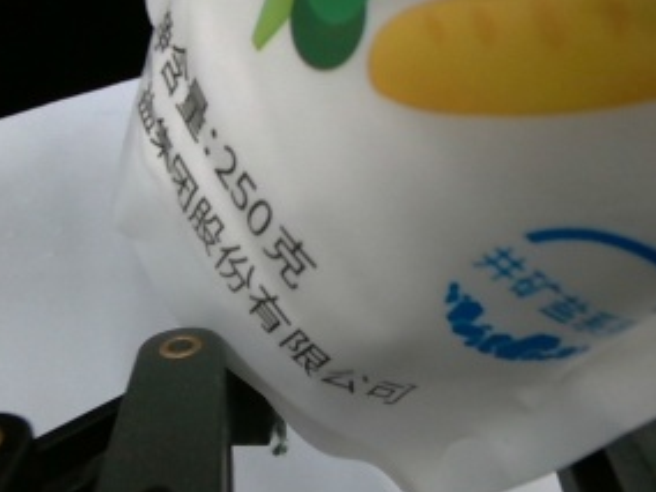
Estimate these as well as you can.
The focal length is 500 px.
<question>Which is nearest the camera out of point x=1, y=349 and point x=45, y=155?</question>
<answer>point x=1, y=349</answer>
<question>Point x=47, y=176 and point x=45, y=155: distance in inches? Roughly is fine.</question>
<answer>approximately 1 in</answer>
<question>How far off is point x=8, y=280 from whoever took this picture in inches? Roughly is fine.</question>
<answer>approximately 8 in</answer>
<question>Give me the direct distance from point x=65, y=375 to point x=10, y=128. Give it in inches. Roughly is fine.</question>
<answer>approximately 8 in</answer>
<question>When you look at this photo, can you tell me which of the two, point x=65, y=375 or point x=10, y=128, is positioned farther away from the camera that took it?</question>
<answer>point x=10, y=128</answer>
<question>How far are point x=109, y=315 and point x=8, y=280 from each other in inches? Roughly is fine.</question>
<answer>approximately 2 in</answer>
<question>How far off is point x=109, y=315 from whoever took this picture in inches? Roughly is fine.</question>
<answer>approximately 8 in</answer>
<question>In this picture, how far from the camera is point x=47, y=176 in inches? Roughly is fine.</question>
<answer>approximately 11 in</answer>
